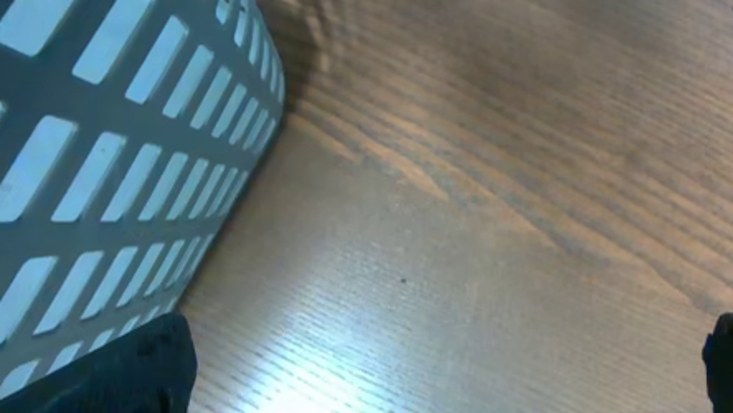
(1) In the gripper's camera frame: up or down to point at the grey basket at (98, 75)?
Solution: For the fingers to point right at the grey basket at (98, 75), the wrist-cam view says move up.
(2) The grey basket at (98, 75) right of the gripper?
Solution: No.
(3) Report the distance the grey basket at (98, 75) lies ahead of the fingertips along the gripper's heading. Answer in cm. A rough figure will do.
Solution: The forward distance from the fingertips along the gripper's axis to the grey basket at (98, 75) is 5cm.
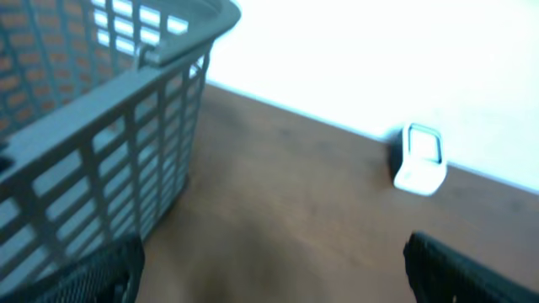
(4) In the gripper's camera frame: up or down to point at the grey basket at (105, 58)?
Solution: For the fingers to point right at the grey basket at (105, 58), the wrist-cam view says move up.
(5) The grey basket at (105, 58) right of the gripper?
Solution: No.
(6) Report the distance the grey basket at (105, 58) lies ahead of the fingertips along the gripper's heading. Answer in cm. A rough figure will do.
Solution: The forward distance from the fingertips along the gripper's axis to the grey basket at (105, 58) is 28cm.
